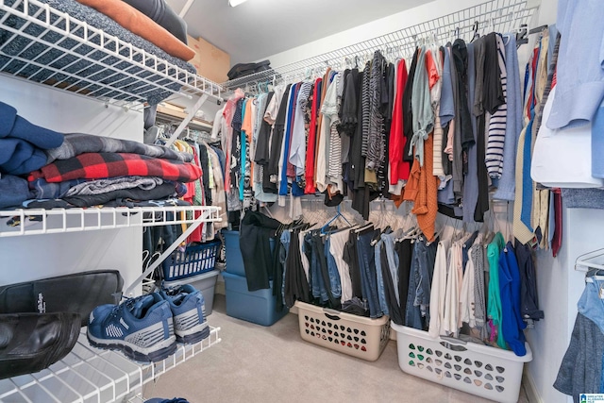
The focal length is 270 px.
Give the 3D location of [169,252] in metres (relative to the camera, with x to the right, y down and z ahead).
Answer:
(-0.47, 0.18, 0.97)

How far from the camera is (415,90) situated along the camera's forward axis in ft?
4.68

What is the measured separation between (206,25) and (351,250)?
7.22 ft

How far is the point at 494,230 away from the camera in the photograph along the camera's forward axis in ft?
5.67

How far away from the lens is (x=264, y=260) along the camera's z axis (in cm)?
209

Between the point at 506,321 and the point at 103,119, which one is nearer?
the point at 103,119

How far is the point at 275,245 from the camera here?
214cm

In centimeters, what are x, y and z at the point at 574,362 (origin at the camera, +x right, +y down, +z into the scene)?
(83, 49, 83)

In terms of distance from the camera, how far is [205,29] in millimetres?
2387

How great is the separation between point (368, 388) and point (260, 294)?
98cm

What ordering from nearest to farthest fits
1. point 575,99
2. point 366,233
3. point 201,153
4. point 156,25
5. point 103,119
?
point 575,99, point 156,25, point 103,119, point 366,233, point 201,153

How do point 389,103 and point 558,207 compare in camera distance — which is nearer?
point 558,207

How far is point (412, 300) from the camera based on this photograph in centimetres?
156

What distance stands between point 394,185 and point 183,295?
1192 millimetres

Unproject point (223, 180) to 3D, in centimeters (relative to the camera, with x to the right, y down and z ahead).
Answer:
(-66, -17, 230)

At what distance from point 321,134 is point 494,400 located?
170cm

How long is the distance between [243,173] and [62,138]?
158 cm

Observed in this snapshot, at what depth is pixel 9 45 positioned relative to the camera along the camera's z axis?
59 centimetres

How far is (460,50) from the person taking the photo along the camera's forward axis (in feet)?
4.54

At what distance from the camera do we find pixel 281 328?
2113 mm

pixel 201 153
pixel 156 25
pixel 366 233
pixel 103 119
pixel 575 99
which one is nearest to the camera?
pixel 575 99

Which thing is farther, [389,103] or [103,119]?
[389,103]

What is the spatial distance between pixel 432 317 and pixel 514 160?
0.87 meters
